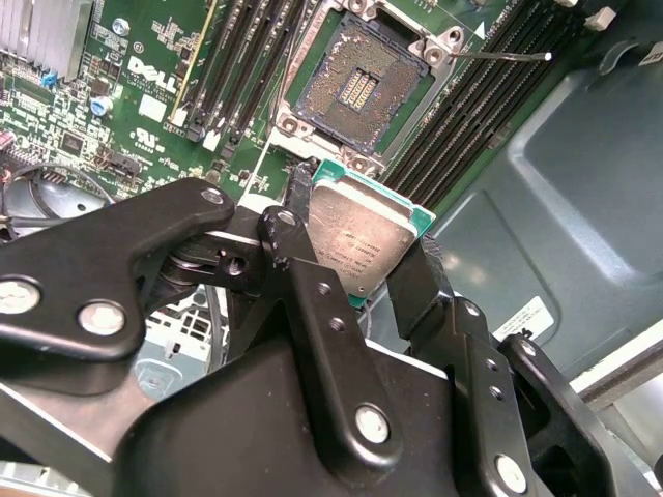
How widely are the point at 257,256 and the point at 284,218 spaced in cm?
1.2

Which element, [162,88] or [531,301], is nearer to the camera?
[531,301]

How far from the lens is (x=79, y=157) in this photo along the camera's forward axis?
0.815 ft

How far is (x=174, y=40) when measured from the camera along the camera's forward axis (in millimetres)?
211

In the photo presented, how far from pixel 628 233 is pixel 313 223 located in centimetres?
11.8

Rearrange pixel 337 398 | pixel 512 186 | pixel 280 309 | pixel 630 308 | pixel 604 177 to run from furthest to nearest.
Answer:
1. pixel 512 186
2. pixel 604 177
3. pixel 630 308
4. pixel 280 309
5. pixel 337 398

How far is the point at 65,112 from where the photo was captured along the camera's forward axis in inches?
9.14

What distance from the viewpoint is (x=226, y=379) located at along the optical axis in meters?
0.068

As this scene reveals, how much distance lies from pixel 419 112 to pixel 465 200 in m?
0.063

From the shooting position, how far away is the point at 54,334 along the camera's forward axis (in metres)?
0.057

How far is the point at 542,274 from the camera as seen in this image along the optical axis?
176 millimetres

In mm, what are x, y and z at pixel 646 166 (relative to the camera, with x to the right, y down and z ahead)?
(123, -31, 158)

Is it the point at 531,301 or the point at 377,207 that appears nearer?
the point at 377,207

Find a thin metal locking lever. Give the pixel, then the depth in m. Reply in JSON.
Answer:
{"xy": [515, 57], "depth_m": 0.204}

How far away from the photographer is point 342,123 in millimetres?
231

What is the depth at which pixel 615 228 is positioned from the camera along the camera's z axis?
0.158 m

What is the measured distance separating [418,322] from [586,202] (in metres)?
0.107

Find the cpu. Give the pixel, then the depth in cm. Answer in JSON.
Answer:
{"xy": [357, 227], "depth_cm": 14.5}

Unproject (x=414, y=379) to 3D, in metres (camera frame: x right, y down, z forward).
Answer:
(0.018, 0.029, 0.088)
